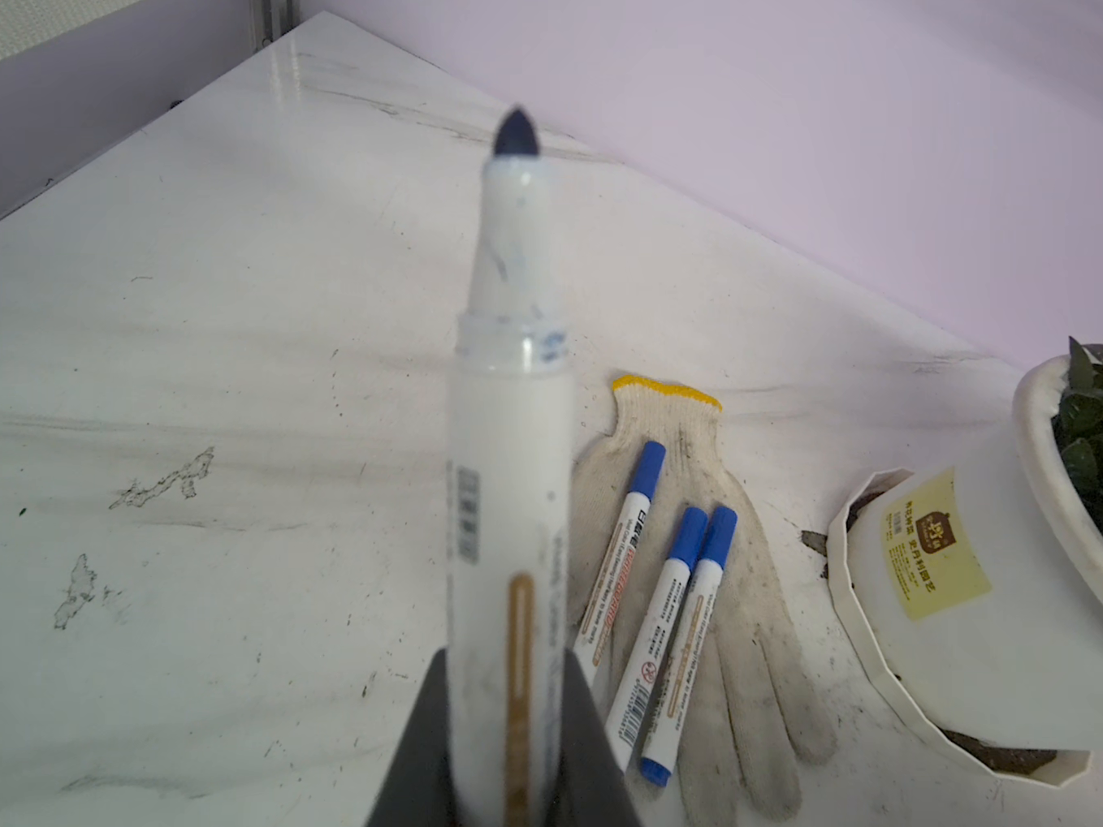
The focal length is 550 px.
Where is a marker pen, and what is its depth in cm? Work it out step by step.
Location: (665, 726)
Endpoints: (651, 782), (722, 507)
Size in the image = √((722 − 651)² + (782 − 507)²) = 284 px
Physical size ≈ 13.6 cm
Distance from the camera = focal length × physical size / size in the image = 550 × 13.6 / 284 = 26.3 cm
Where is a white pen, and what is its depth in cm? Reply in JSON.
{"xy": [633, 516], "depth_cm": 30.3}
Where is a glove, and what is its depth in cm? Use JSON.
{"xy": [758, 709], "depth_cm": 27.5}
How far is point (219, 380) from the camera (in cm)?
29.9
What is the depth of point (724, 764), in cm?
25.9
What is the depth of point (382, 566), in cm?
27.1
